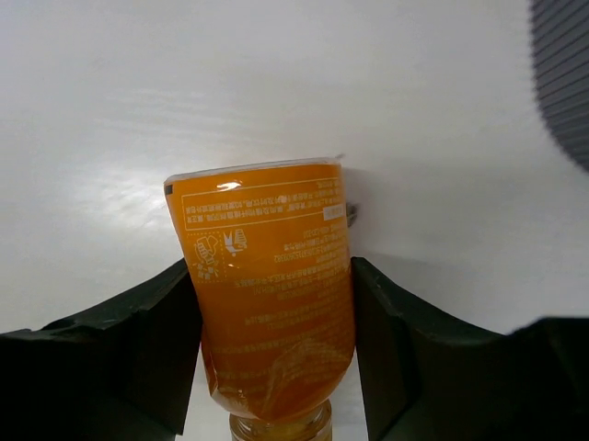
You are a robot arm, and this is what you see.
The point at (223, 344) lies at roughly 4.2 inches from the camera.
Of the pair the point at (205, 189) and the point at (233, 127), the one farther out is the point at (233, 127).
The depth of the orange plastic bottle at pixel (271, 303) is 4.0 inches.
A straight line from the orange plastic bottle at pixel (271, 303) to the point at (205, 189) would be 1.5 inches long.
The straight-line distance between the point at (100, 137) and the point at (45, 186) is 1.4 inches.
